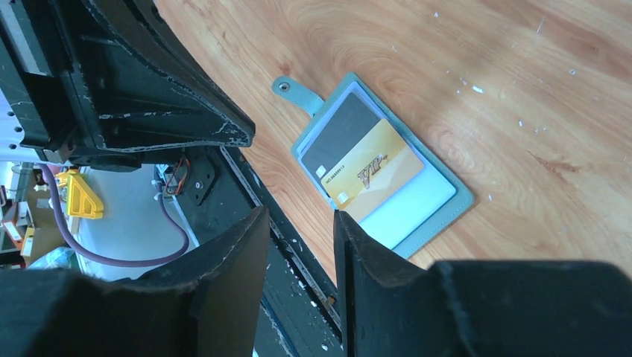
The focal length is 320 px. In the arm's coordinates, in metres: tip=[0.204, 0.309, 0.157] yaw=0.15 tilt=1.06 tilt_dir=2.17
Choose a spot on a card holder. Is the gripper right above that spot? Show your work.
Card holder: pixel (405, 245)
Where the gripper would land: (410, 201)
Error right in the picture ≈ -0.006 m
Error up in the picture ≈ -0.035 m
Picture right, in the arm's axes = (cos(yaw), sin(yaw)) = (cos(0.15), sin(0.15)) = (0.989, 0.149)
Picture up, in the arm's axes = (-sin(yaw), cos(yaw)) = (-0.149, 0.989)
Move = error right × picture right + error up × picture up = -0.006 × (0.989, 0.149) + (-0.035) × (-0.149, 0.989) = (-0.001, -0.036) m
Goal = tip + move = (0.204, 0.309) + (-0.001, -0.036) = (0.203, 0.273) m
Length of the move = √((-0.001)² + (-0.036)²) = 0.036 m
Lined up (within 0.02 m)? 0.036 ≥ 0.02, so no
